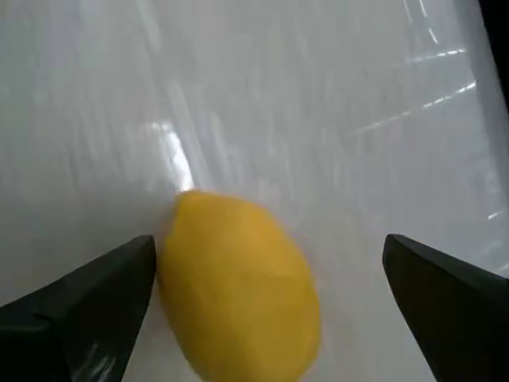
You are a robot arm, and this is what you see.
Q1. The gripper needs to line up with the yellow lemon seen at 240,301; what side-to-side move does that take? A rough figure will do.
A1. 0.01 m to the left

